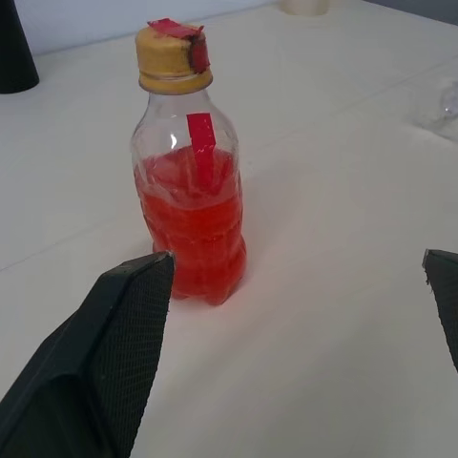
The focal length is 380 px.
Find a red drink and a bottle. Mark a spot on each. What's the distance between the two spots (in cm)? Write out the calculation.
Red drink: at (191, 215), depth ~ 19.6 cm
Bottle: at (183, 140), depth ~ 17.6 cm
Gap across the image ~ 3.4 cm
Depth gap = 19.6 - 17.6 = 2.0 cm
Total distance = sqrt(gap across the image**2 + depth gap**2) = sqrt(3.4**2 + 2.0**2) = 3.9 cm
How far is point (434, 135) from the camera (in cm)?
42.6
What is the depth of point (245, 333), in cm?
25.2
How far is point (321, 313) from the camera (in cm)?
26.2
